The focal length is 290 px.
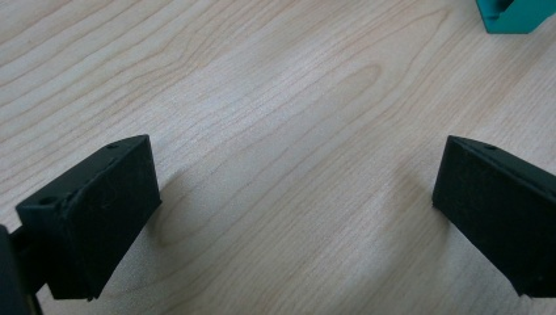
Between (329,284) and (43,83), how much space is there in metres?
0.13

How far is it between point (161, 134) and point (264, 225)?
0.163ft

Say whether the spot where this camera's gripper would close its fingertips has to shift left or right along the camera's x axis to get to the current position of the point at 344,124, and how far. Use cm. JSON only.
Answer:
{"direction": "right", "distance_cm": 2.0}

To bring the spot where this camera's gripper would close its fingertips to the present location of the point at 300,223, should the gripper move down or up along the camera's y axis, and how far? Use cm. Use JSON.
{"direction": "down", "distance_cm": 2.6}

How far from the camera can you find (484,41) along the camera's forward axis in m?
0.12

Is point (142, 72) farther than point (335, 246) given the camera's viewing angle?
Yes

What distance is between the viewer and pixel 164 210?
93mm

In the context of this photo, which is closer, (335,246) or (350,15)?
(335,246)

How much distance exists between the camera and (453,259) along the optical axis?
0.290ft

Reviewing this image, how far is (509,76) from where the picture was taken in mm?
114

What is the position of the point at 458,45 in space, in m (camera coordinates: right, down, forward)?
(0.077, -0.048, 0.120)

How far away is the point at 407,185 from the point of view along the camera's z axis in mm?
97

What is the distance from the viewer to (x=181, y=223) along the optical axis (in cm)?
9.2

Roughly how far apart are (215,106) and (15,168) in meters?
0.07

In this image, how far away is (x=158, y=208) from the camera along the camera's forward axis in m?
0.10

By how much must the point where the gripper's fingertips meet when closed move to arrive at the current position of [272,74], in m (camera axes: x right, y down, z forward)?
(-0.007, -0.029, 0.006)

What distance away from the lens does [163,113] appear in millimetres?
106

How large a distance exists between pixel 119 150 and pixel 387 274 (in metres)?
0.08

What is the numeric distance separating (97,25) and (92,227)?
107 millimetres

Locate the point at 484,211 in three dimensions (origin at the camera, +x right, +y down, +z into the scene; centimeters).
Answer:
(5.1, 1.3, 6.9)

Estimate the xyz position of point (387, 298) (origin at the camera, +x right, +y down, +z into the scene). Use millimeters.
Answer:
(33, 42, 84)

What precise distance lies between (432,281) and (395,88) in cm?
7.0

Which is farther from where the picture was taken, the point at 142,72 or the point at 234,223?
the point at 142,72

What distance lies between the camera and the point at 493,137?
10.4cm

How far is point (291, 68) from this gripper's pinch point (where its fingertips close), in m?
0.03
